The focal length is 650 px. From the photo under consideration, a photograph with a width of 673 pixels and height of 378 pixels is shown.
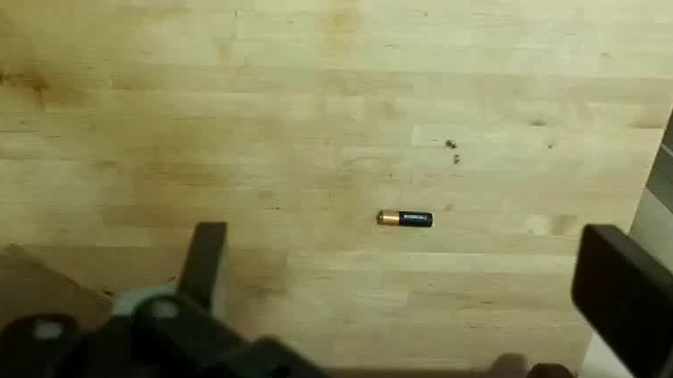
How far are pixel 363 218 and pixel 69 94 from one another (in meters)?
0.29

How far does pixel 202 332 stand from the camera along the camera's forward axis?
0.352 feet

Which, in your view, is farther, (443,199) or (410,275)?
(410,275)

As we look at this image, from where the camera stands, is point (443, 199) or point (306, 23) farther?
point (443, 199)

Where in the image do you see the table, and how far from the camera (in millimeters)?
[282, 81], 549 millimeters

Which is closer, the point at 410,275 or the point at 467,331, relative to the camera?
the point at 410,275

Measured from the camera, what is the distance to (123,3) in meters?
0.50

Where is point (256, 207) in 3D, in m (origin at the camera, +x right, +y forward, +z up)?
(-0.077, 0.611, -0.018)

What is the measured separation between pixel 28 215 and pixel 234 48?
0.840 feet

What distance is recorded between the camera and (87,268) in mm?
627

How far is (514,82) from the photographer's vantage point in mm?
573

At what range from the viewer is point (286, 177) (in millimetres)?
598

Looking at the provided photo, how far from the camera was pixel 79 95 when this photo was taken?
1.755 feet

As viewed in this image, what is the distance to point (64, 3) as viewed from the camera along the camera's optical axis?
49.6cm

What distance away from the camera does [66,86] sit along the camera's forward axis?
53.0 centimetres

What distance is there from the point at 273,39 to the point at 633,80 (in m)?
0.31

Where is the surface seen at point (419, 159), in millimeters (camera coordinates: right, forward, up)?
(75, 603, 27)

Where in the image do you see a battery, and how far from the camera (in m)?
(406, 217), 0.629 m

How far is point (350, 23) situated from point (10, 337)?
0.46 m
